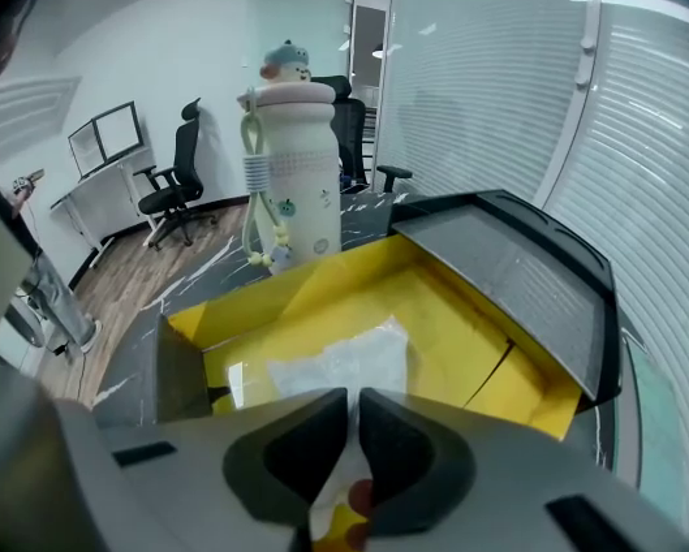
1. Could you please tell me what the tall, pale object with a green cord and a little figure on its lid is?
It is a decorated drinks bottle.
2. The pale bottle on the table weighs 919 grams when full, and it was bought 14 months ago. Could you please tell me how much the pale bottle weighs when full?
The pale bottle weighs 919 grams when full.
3. Which is further into the scene, the open yellow box located at (456, 318) or point (197, 268)?
Point (197, 268) is deeper.
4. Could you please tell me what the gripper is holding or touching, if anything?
The gripper appears to be holding a thin, whitish, crumpled piece of material between its jaws.
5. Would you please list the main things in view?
Bottle, box, table, office chairs, monitors, desk, blinds, person, gripper
